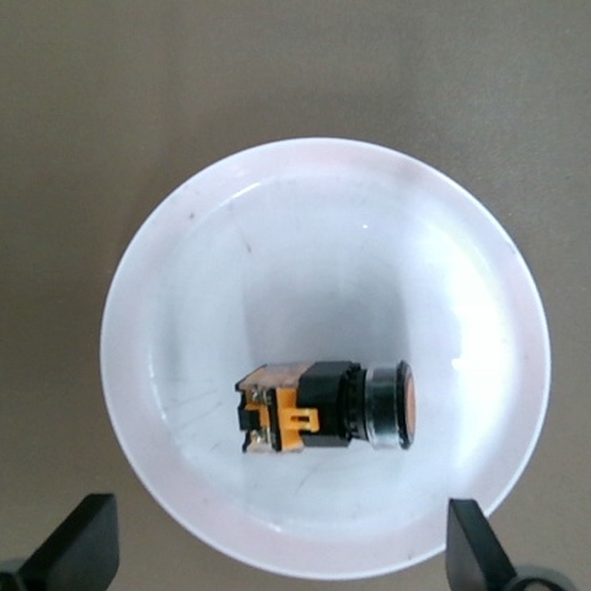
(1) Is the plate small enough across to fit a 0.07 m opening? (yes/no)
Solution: No
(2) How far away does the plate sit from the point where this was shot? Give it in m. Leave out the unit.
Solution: 0.239
